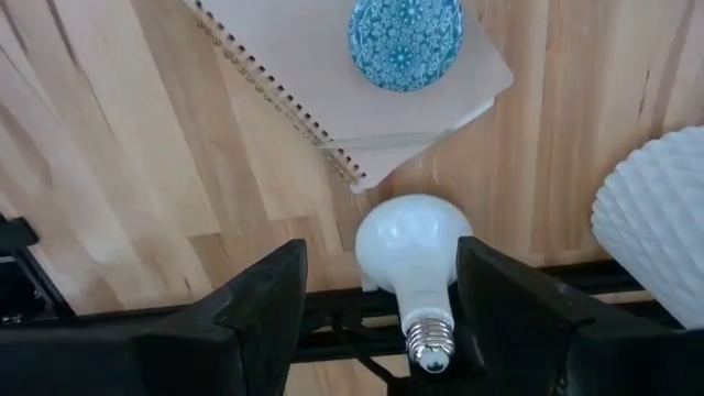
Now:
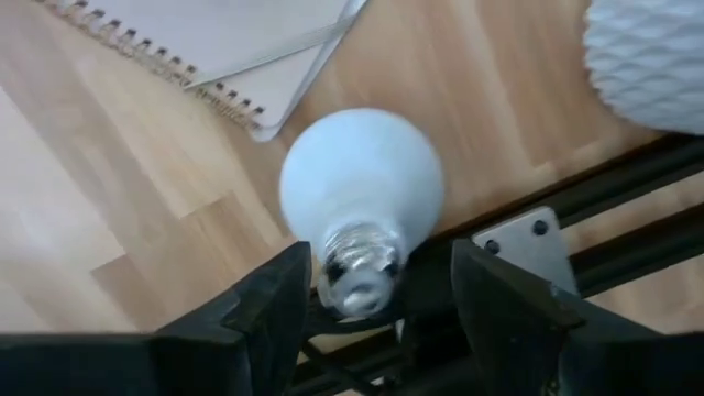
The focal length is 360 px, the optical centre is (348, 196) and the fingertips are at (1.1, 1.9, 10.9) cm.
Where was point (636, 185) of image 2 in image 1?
[591, 288]
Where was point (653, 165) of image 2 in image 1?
[606, 280]
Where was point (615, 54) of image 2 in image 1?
[607, 212]
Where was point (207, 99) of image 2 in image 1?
[329, 157]
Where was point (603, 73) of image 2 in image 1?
[598, 218]
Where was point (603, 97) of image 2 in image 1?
[593, 228]
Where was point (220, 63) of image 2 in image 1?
[346, 134]
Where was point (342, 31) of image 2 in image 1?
[439, 139]
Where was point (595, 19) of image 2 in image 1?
[608, 183]
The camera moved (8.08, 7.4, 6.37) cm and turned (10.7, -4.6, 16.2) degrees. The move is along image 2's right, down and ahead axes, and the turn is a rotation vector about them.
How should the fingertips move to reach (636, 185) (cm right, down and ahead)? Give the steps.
Same point in image 1: (591, 288)
Lens distortion: small
Corrected for the turn = (591, 288) rotated by (-10.7, 4.6, -16.2) degrees = (678, 285)
Shift in y = 285 - 185 = 100 px
Pixels from centre = 285 - 196 = 89 px
Depth = (focal length * move down - pixels from centre * move ahead) / shift = (360 * 7.4 - 89 * 6.37) / 100 = (2664 - 566.93) / 100 = 2097.07 / 100 = 21.0 cm
Right of the camera: about 17.0 cm
Down from the camera: about -0.6 cm
From the fingertips = (right, down, depth) - fingertips = (17.0, -0.6, 21.0) - (1.1, 1.9, 10.9) = (15.9, -2.5, 10.1) cm
Between the fingers? no
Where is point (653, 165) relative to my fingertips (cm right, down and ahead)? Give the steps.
Same point in image 1: (606, 280)
Lens distortion: small
Corrected for the turn = (606, 280) rotated by (-10.7, 4.6, -16.2) degrees = (691, 271)
Shift in y = 271 - 165 = 106 px
Pixels from centre = 271 - 196 = 75 px
Depth = (focal length * move down - pixels from centre * move ahead) / shift = (360 * 7.4 - 75 * 6.37) / 106 = (2664 - 477.75) / 106 = 2186.25 / 106 = 20.6 cm
Right of the camera: about 17.7 cm
Down from the camera: about -1.8 cm
From the fingertips = (right, down, depth) - fingertips = (17.7, -1.8, 20.6) - (1.1, 1.9, 10.9) = (16.6, -3.7, 9.7) cm
Between the fingers? no
